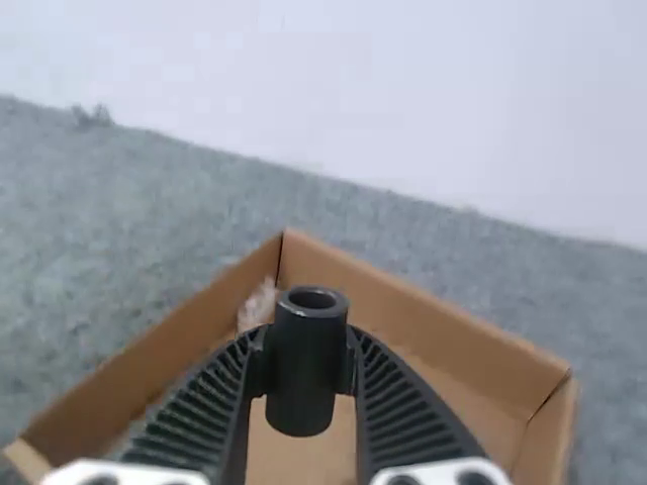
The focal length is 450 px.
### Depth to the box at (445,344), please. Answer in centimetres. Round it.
~23 cm

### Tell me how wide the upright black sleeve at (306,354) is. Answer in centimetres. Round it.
~2 cm

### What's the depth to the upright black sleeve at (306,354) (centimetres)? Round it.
~11 cm

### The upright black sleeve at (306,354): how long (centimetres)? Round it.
~4 cm

